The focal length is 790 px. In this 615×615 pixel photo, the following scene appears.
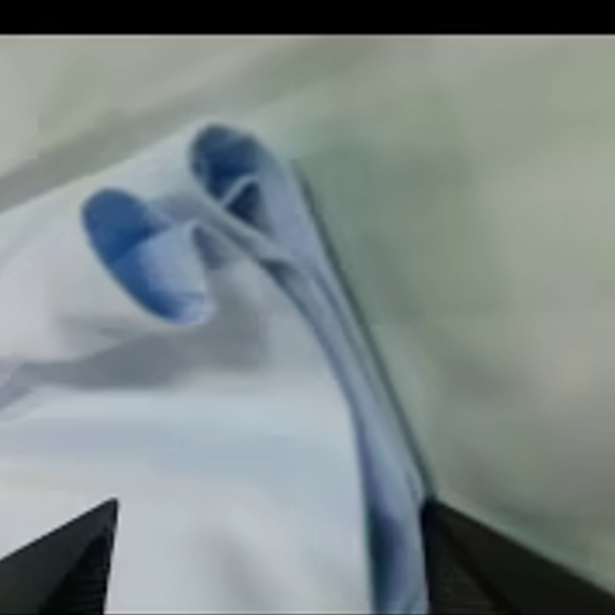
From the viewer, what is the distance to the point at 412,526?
0.619ft

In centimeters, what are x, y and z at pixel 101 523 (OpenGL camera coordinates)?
(-4.6, -4.8, -17.3)

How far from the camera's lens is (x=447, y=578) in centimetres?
17.4

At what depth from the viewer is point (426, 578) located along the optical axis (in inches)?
7.42

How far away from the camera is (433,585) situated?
0.604ft

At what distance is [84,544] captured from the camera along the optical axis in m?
0.16

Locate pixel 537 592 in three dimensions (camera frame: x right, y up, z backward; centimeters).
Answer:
(4.1, -5.1, -14.0)

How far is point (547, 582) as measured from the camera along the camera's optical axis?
0.14m

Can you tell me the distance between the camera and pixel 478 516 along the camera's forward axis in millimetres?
182

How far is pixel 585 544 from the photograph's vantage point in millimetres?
167

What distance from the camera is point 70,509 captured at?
28.5 cm
